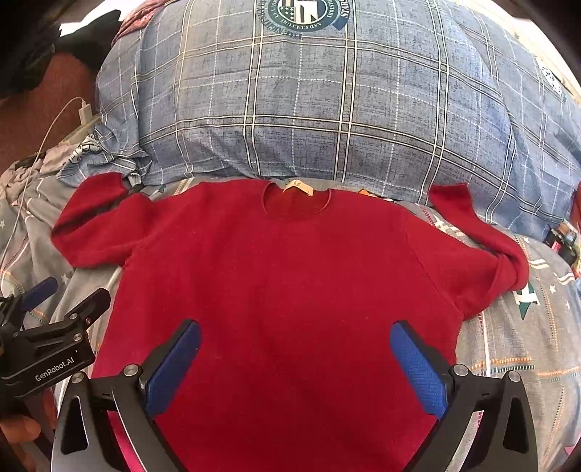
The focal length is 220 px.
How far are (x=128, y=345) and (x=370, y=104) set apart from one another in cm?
41.9

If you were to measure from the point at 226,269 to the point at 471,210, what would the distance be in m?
0.40

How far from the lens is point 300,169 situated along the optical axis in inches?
13.42

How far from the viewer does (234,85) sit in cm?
27.3

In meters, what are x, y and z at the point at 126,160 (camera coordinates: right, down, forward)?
(-0.329, -0.190, 0.324)

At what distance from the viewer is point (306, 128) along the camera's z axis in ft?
0.97

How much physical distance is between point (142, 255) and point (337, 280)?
0.21 m

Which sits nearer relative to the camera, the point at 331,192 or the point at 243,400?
the point at 243,400

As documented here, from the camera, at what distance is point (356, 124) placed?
0.914ft

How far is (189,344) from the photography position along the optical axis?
93 mm

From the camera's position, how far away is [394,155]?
29.1 cm

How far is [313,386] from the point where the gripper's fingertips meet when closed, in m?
0.06

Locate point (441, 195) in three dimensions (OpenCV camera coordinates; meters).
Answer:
(0.246, -0.101, 0.303)

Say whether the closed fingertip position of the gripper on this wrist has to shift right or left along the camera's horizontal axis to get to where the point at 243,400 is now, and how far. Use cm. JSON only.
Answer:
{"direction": "left", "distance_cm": 3.6}

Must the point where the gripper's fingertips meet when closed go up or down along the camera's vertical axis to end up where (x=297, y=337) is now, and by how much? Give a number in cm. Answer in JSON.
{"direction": "down", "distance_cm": 2.8}

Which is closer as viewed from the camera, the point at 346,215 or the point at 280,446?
the point at 280,446

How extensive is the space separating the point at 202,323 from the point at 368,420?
0.15 meters

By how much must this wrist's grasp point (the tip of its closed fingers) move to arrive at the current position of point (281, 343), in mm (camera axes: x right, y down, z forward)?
(-9, 32, 39)

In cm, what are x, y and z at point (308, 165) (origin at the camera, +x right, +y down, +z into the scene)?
(2.6, -14.3, 33.4)

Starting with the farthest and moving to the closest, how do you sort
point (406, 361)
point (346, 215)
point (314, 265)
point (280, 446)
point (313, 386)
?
point (346, 215)
point (314, 265)
point (313, 386)
point (280, 446)
point (406, 361)

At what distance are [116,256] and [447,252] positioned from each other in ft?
1.25

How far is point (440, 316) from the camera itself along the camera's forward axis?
6.35 inches

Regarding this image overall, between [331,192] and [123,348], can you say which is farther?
[331,192]

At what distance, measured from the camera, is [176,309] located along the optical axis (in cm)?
18.1

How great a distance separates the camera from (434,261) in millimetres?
192

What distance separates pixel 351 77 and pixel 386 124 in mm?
90

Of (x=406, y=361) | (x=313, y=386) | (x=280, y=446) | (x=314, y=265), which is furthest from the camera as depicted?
(x=314, y=265)
